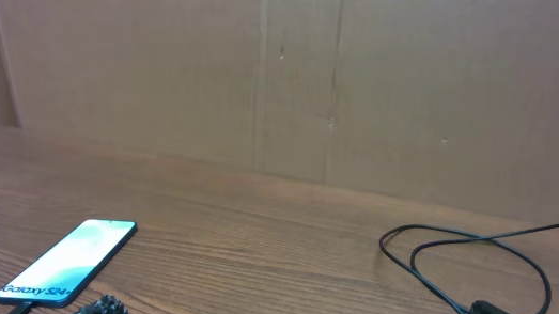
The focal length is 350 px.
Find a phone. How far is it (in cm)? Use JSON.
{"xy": [57, 277], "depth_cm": 37.5}
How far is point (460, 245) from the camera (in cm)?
47.8
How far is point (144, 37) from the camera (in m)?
0.690
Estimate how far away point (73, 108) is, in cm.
82.5
